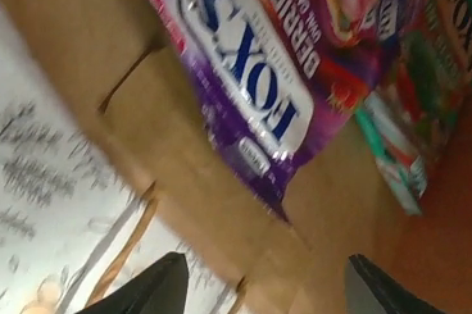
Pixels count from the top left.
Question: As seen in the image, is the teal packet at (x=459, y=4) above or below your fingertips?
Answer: above

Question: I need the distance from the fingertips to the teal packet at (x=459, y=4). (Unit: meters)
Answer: 0.279m

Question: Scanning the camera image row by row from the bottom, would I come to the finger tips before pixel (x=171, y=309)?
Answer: no

